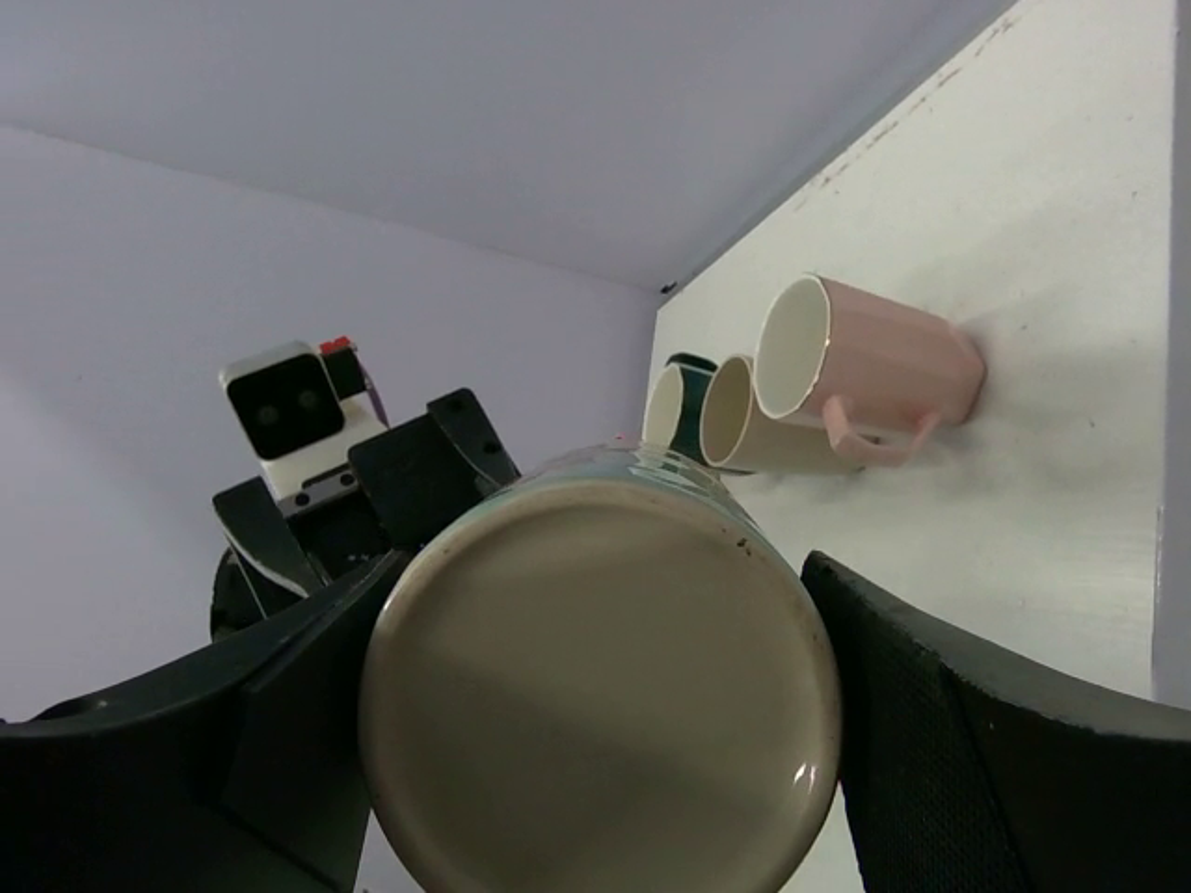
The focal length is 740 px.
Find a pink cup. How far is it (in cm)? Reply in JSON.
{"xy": [858, 363], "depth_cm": 38.1}
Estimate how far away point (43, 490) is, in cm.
82.3
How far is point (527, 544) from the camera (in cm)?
10.3
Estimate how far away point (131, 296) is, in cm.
87.0
